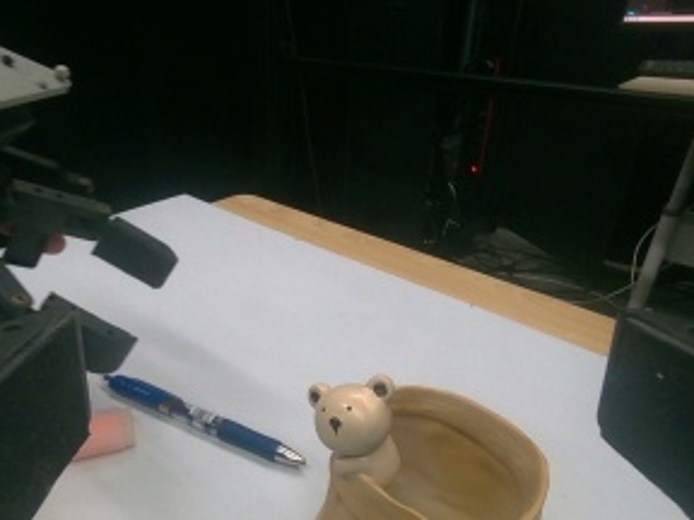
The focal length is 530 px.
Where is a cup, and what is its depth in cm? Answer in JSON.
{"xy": [449, 506], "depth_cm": 24.0}
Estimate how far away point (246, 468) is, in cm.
28.6
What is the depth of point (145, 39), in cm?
111.6
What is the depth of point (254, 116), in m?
1.437
